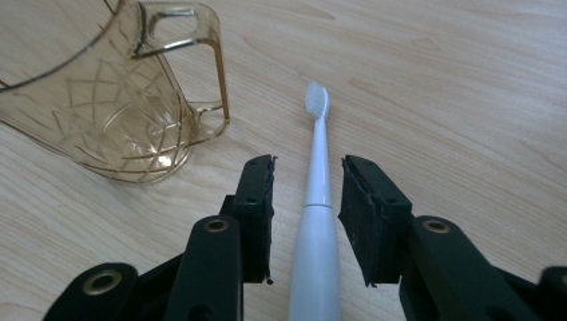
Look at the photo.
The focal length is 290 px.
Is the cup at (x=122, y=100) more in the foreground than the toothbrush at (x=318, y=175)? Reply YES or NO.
YES
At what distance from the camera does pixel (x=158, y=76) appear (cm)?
Estimated at 13.7 centimetres.
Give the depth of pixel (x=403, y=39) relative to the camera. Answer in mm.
That's 223 millimetres.
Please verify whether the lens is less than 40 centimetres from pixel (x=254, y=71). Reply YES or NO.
YES
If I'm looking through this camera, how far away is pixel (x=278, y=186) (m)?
It's roughly 0.179 metres from the lens.
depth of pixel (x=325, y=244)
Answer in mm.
Pixel (x=325, y=244) sits about 154 millimetres away.
